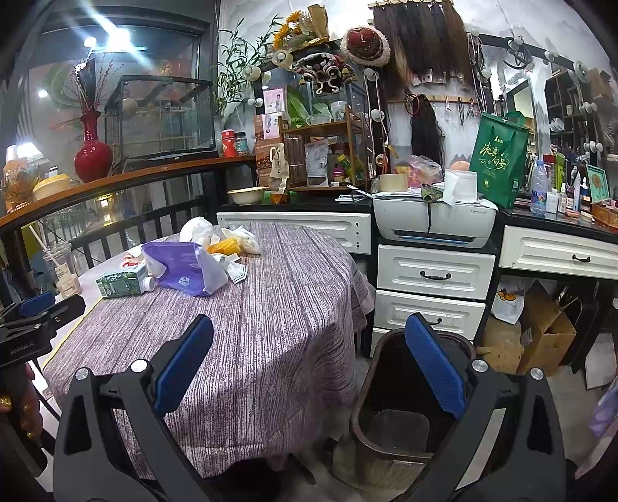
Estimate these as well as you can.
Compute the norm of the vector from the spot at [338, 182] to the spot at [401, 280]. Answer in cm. 52.4 cm.
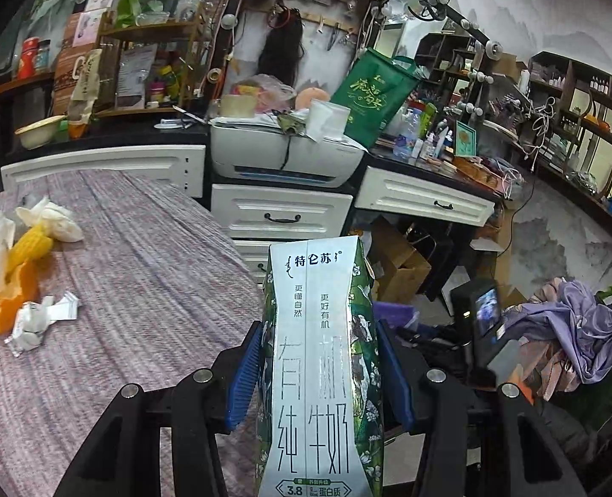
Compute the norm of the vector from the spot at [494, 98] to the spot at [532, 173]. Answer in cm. 52.7 cm.
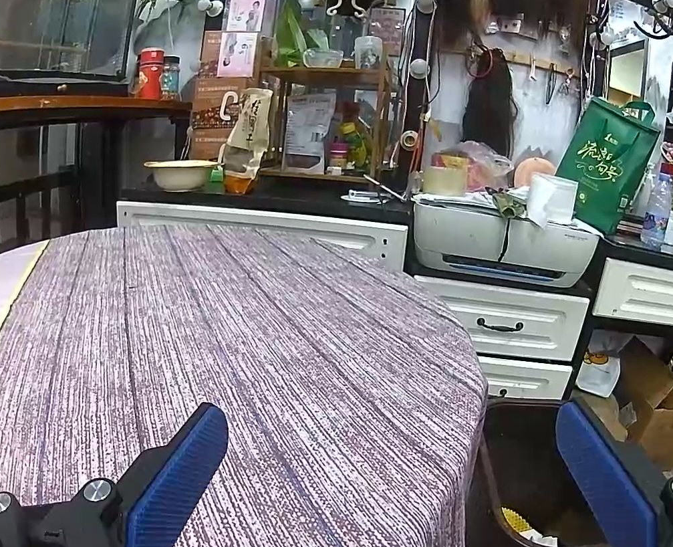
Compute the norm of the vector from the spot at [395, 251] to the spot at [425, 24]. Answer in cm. 70.8 cm.
